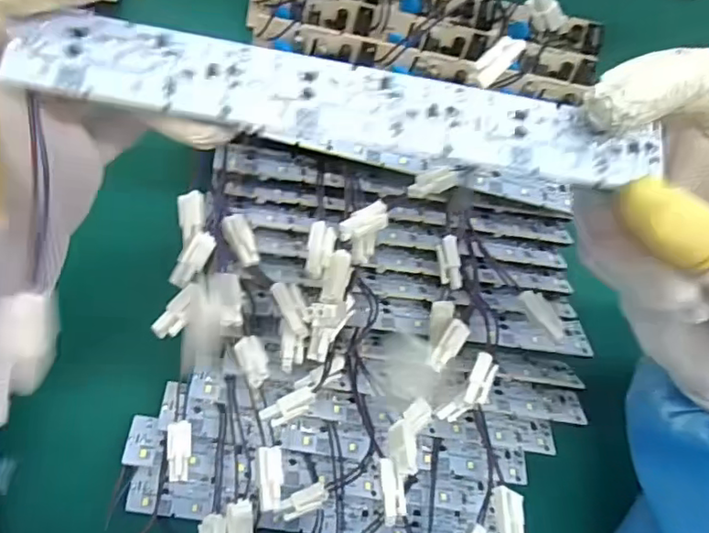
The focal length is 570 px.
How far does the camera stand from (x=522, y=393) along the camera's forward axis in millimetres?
316

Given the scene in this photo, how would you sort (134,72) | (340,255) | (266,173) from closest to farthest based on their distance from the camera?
(134,72) → (340,255) → (266,173)

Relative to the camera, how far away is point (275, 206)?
0.950 feet

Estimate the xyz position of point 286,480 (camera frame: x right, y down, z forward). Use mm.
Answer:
(-34, 105, 282)

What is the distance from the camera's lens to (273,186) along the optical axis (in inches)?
11.23

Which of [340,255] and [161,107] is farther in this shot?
[340,255]

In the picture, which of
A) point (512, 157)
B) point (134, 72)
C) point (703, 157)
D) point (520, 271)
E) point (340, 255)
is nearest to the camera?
point (134, 72)

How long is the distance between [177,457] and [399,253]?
0.148 meters

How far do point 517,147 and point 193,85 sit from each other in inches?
3.76

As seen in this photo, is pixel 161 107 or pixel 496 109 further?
pixel 496 109

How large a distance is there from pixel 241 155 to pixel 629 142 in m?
0.175

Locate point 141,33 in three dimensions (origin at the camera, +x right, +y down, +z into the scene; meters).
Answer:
(-0.060, -0.065, 0.154)

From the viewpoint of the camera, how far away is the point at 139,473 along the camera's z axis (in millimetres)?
273

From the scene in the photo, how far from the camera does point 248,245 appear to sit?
0.255 meters

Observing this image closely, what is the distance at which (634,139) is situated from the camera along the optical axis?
18.1 cm

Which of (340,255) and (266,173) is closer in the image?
(340,255)

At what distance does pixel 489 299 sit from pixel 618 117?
0.515 feet

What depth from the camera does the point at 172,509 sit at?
27.7 cm

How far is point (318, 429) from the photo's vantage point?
0.291 meters

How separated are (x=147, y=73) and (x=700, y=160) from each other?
0.176 metres

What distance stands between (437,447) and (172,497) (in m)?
0.137

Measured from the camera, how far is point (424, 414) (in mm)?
272

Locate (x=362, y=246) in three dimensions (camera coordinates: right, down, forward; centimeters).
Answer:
(0.3, -0.9, 26.9)
